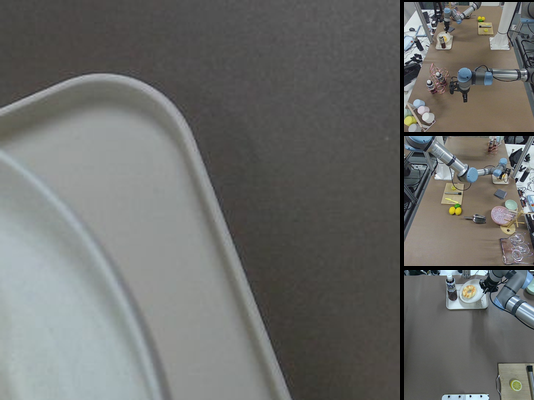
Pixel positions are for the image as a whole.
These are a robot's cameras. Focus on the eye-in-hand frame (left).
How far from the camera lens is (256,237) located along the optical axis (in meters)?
0.23

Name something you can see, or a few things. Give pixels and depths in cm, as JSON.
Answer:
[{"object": "plate", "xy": [2, 264], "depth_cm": 20.8}]

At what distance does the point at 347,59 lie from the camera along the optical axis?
22.8 cm

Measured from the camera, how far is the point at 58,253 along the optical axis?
0.667ft

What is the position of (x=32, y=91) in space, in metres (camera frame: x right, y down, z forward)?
(-0.061, -0.040, 0.242)

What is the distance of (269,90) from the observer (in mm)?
231

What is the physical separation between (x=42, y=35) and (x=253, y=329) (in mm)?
127

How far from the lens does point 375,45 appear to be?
8.93 inches

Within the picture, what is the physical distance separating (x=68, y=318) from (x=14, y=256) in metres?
0.03

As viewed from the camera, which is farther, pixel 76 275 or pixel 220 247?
pixel 220 247

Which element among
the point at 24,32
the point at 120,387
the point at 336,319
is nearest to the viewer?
the point at 120,387

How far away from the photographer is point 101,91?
0.768 feet

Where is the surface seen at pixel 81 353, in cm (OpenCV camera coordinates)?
(-3.5, 4.5, 19.9)

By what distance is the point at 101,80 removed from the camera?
23.1 centimetres

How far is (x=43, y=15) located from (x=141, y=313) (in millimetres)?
114

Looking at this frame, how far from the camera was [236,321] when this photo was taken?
227 millimetres

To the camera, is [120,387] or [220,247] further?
[220,247]

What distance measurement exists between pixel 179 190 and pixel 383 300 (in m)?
0.07
